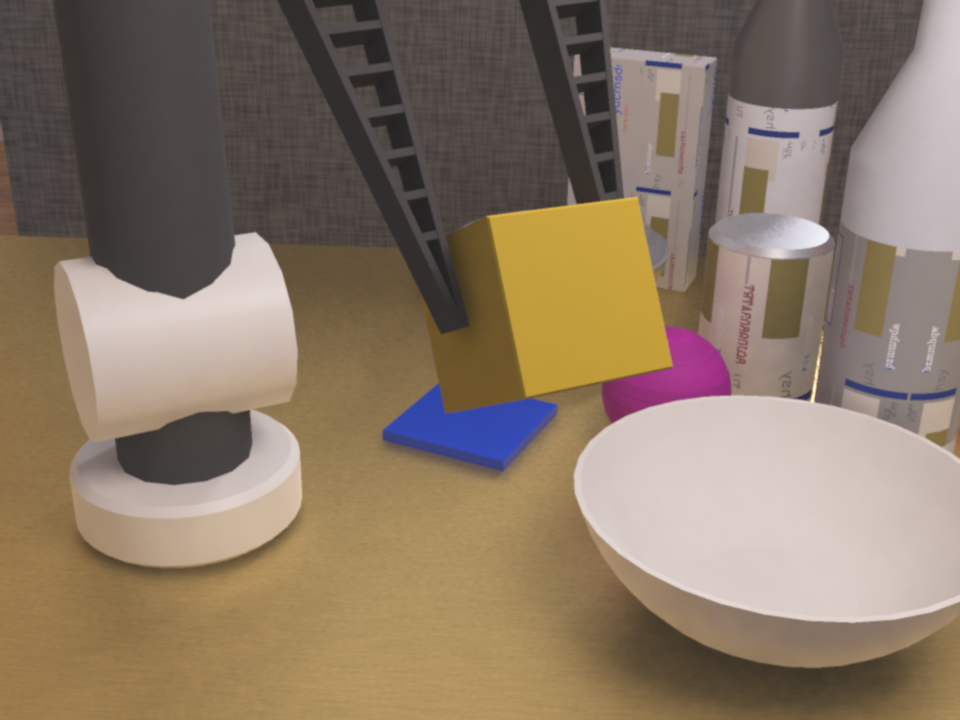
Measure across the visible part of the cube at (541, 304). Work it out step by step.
Physical size: about 3.7 cm
Edge pixels: (522, 212), (559, 391)
Size in pixels = sqrt((559 - 522)^2 + (391 - 212)^2) = 183 px
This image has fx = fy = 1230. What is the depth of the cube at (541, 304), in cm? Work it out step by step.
Depth = focal length * physical size / size in pixels = 1230 * 3.7 / 183 = 24.9 cm
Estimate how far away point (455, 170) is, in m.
1.288
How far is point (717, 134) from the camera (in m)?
1.258
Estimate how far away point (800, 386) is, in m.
0.744
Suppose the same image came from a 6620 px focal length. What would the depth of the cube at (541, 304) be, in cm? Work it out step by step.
Depth = focal length * physical size / size in pixels = 6620 * 3.7 / 183 = 133.8 cm
